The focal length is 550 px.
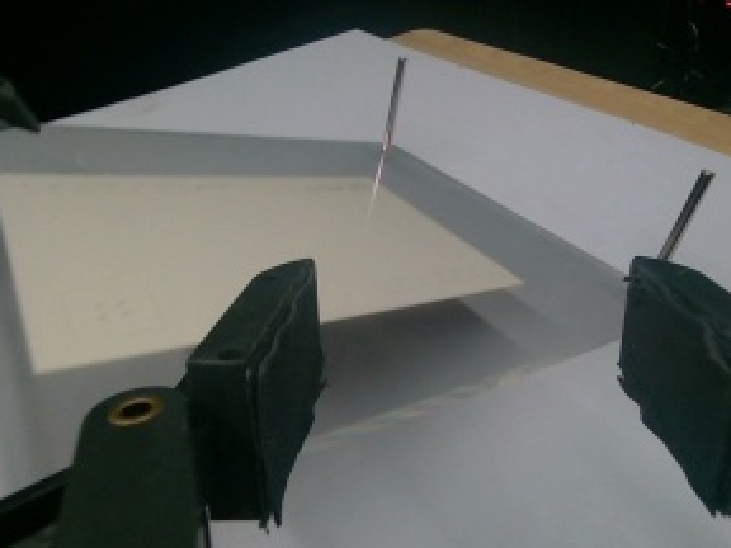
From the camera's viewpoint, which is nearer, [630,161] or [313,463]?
[313,463]

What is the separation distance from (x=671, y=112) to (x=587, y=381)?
0.329 m

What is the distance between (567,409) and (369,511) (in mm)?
89

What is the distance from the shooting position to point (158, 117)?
52.1cm

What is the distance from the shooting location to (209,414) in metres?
0.070

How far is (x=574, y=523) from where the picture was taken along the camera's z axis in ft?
0.612

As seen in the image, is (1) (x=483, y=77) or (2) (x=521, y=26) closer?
(1) (x=483, y=77)

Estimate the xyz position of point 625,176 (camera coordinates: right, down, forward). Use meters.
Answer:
(0.171, -0.064, 0.346)

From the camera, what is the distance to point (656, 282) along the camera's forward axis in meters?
0.084

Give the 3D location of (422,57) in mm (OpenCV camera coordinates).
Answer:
(60, -226, 565)

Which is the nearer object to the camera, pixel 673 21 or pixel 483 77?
pixel 483 77

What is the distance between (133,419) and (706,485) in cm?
7.3

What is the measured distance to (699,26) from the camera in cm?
157.9

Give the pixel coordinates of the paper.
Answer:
[201,257]

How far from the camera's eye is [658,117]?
0.439 m

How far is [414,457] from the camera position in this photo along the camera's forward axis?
0.712 ft

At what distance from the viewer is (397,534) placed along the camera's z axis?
0.195 meters

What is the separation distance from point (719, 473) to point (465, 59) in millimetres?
587
